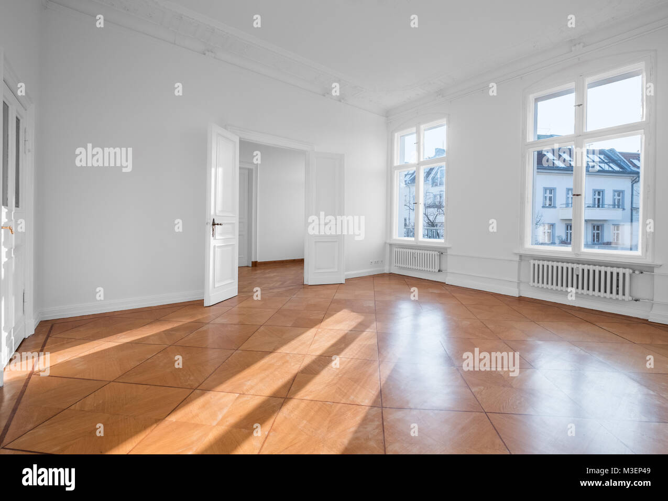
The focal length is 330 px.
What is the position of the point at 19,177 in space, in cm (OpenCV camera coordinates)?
(-282, -65, 298)

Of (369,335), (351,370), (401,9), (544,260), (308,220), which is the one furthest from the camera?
(308,220)

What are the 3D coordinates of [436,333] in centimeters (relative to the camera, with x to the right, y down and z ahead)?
(103, 83, 330)

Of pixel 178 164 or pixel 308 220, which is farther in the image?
pixel 308 220

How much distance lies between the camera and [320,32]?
4419mm

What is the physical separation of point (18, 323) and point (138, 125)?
2.48 m

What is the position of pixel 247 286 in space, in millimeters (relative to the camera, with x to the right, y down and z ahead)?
(-1503, 632, 5746)

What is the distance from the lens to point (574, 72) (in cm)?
451

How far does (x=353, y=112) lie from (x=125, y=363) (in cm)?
587

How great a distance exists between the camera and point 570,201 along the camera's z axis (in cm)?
458

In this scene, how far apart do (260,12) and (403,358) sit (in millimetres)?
4267

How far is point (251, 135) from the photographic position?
5.10m

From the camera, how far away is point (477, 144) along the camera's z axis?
561 centimetres

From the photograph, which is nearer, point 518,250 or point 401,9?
point 401,9

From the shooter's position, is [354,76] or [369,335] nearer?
[369,335]

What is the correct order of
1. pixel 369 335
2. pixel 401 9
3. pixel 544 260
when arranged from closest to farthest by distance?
pixel 369 335, pixel 401 9, pixel 544 260

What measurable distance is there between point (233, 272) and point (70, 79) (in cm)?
289

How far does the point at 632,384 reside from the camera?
7.21ft

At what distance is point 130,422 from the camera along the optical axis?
174cm

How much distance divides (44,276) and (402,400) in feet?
12.8

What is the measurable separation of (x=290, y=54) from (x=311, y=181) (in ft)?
6.35

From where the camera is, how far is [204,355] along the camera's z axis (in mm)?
2692

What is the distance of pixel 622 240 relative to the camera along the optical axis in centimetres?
413
